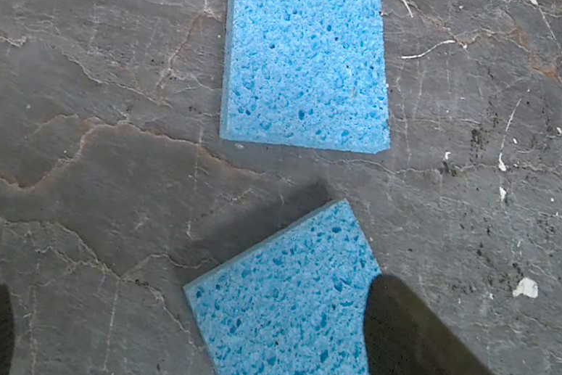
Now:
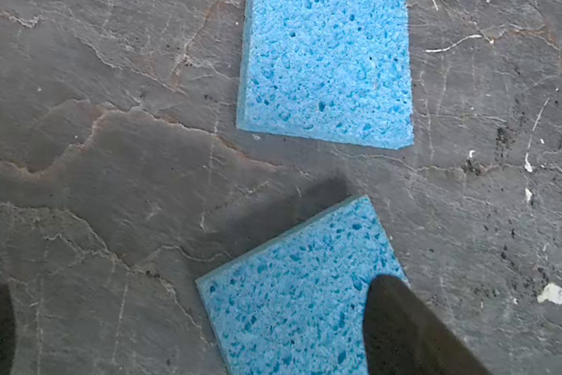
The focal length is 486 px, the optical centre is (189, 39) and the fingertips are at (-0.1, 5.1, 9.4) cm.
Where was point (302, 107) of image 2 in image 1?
[282, 116]
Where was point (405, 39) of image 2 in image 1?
[380, 47]
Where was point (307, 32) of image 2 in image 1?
[286, 43]
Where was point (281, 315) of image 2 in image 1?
[265, 318]
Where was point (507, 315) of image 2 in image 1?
[483, 310]
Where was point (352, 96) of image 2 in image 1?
[330, 103]
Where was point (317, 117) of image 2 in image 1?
[296, 125]
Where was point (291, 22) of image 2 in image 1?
[270, 34]
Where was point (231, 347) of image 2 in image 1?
[218, 350]
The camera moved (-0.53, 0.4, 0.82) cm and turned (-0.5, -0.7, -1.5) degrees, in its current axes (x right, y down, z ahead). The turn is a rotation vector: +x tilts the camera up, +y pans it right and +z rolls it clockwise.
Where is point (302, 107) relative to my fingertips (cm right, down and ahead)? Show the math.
Same point in image 1: (282, 116)
Lens distortion: small
With the camera's turn undone = (282, 116) rotated by (0.5, 0.7, 1.5) degrees = (286, 114)
Shift in x = 286 - 302 = -16 px
Pixels from centre = 286 - 189 = 97 px
Depth = (focal length * move right - pixels from centre * move ahead) / shift = (486 * (-0.53) - 97 * 0.82) / (-16) = (-257.58 - 79.54) / (-16) = -337.12 / (-16) = 21.1 cm
Right of the camera: about 4.9 cm
Down from the camera: about 2.8 cm
From the fingertips = (right, down, depth) - fingertips = (4.9, 2.8, 21.1) - (-0.1, 5.1, 9.4) = (5.0, -2.3, 11.7) cm
Would the fingertips close on that exact spot? no
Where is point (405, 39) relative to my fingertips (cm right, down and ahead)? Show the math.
Same point in image 1: (380, 47)
Lens distortion: small
With the camera's turn undone = (380, 47) rotated by (0.5, 0.7, 1.5) degrees = (387, 48)
Shift in x = 387 - 405 = -18 px
Pixels from centre = 387 - 189 = 198 px
Depth = (focal length * move right - pixels from centre * move ahead) / shift = (486 * (-0.53) - 198 * 0.82) / (-18) = (-257.58 - 162.36) / (-18) = -419.94 / (-18) = 23.3 cm
Right of the camera = (x - centre x) * depth / focal length = (405 - 189) * 23.3 / 486 = 10.4 cm
Down from the camera = (y - centre y) * depth / focal length = (39 - 39) * 23.3 / 486 = 0.0 cm
From the fingertips = (right, down, depth) - fingertips = (10.4, 0.0, 23.3) - (-0.1, 5.1, 9.4) = (10.5, -5.1, 13.9) cm
Would the fingertips close on that exact spot? no
